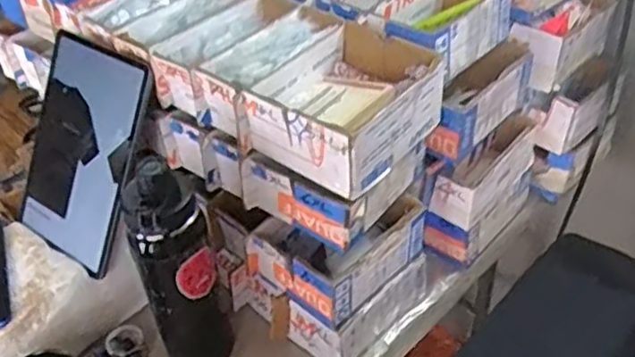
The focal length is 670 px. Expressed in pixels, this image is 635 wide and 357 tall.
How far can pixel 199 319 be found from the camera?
0.817 meters

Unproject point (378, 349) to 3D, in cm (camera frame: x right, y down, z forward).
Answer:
(7.4, 20.8, 81.5)

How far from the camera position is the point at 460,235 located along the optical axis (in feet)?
2.793

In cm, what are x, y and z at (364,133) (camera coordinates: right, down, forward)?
(4.2, -4.0, 59.7)

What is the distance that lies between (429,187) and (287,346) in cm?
25.8

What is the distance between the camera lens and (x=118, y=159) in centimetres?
77.4

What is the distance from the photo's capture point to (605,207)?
107.3 cm

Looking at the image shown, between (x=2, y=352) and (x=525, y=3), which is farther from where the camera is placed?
(x=525, y=3)

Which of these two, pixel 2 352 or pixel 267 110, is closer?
pixel 267 110

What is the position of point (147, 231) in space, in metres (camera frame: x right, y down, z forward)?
(-0.161, 0.050, 0.634)

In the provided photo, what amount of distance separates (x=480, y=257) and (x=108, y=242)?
1.575ft

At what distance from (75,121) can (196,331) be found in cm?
30.7

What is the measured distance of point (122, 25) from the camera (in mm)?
780

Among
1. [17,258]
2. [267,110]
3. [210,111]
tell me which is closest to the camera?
[267,110]

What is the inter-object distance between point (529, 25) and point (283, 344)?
50.3 cm

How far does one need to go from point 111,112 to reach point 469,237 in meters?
0.463

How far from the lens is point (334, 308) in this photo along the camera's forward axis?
2.316ft

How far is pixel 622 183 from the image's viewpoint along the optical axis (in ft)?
3.446

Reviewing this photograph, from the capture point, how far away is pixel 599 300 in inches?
25.72

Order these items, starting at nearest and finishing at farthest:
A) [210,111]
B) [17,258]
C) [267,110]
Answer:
[267,110] → [210,111] → [17,258]

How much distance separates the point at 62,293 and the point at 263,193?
10.46 inches

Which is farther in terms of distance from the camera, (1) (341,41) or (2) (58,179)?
(2) (58,179)

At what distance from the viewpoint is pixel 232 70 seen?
0.692 metres
